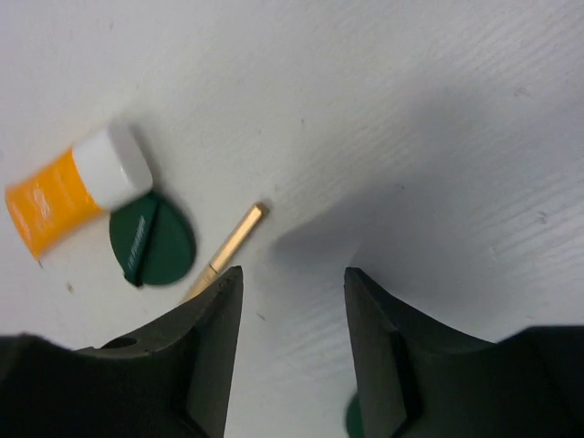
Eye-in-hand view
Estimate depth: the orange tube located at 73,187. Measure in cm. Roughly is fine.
17 cm

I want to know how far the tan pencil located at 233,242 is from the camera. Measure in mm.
163 mm

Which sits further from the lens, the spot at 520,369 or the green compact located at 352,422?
the green compact located at 352,422

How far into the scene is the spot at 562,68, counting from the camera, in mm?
109 mm

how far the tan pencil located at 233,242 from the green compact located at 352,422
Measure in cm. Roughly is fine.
10 cm

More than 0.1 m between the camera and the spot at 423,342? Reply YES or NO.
NO

